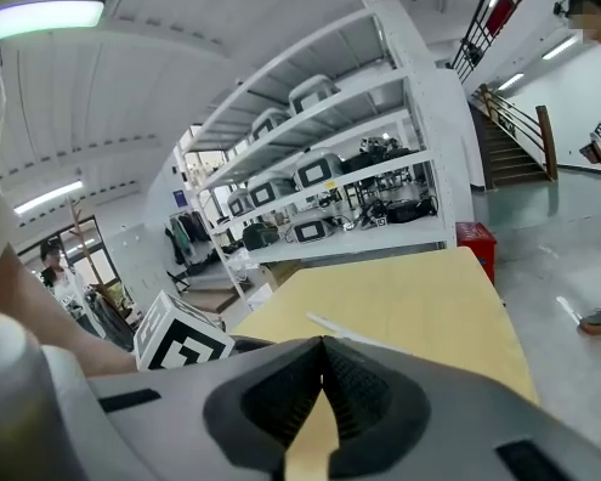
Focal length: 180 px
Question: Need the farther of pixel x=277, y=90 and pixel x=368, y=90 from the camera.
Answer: pixel x=277, y=90

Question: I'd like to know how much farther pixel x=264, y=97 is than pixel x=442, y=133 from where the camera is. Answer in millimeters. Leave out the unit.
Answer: 354

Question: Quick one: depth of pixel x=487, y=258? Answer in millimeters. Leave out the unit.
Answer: 690

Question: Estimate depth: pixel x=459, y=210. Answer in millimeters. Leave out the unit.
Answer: 999

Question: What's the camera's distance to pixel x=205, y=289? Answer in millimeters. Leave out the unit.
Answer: 3159

